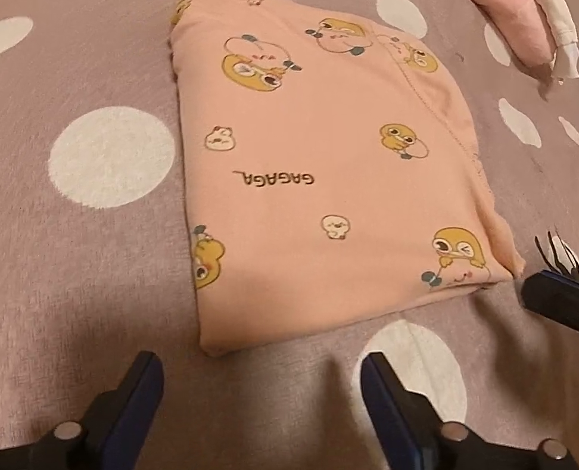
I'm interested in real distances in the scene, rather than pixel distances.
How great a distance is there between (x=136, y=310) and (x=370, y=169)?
0.117 meters

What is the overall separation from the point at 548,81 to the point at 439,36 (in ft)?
0.870

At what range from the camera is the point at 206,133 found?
0.509ft

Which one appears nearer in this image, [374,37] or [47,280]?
[47,280]

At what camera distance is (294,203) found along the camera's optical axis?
0.145m

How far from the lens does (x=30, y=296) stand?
10.5cm

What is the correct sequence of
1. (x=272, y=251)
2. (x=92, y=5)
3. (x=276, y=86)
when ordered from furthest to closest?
(x=92, y=5) > (x=276, y=86) > (x=272, y=251)

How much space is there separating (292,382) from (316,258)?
4.7cm

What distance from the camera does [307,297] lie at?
0.443 ft

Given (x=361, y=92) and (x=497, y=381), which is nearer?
(x=497, y=381)

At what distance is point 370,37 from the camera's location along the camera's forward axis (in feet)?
0.720

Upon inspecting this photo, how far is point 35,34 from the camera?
183 mm

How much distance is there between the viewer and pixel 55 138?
142mm

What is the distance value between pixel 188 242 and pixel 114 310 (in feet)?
0.128

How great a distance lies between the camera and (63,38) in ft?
0.617

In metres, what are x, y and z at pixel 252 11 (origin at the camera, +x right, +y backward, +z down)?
(-0.020, -0.198, -0.141)

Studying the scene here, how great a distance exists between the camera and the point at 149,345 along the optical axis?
4.40 inches

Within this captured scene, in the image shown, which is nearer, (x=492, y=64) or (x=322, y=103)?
(x=322, y=103)

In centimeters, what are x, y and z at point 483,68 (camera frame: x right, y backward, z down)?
(22.3, -34.7, -19.4)

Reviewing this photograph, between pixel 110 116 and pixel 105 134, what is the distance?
14 mm

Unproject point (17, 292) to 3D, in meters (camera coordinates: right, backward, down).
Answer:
(-0.097, -0.104, 0.019)

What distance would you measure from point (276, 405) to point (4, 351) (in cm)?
9.7

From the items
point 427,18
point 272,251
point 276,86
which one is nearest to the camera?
point 272,251
